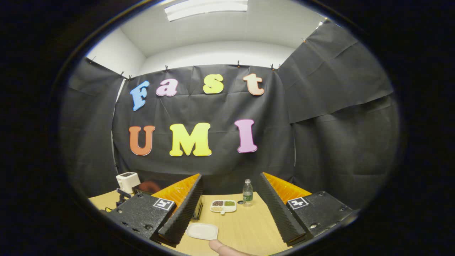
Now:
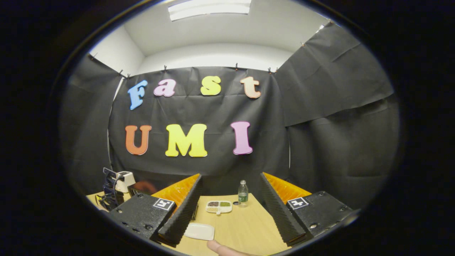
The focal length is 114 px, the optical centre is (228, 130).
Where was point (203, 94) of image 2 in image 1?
[205, 93]
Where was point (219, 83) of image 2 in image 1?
[221, 81]
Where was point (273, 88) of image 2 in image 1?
[276, 84]
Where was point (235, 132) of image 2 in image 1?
[239, 130]
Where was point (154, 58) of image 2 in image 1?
[155, 58]
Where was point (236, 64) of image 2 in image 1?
[238, 62]
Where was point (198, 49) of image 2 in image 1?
[198, 48]
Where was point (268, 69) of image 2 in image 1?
[271, 66]
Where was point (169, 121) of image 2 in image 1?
[173, 121]
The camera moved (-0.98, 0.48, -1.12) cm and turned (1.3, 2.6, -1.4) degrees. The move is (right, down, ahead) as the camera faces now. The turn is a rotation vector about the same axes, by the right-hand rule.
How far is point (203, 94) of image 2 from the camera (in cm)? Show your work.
In image 1: (205, 93)
Lens distortion: too large to triangulate
Depth by eye ≈ 103.9 cm
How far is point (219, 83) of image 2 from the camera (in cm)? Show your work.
In image 1: (221, 81)
Lens distortion: too large to triangulate
Depth by eye ≈ 109.9 cm
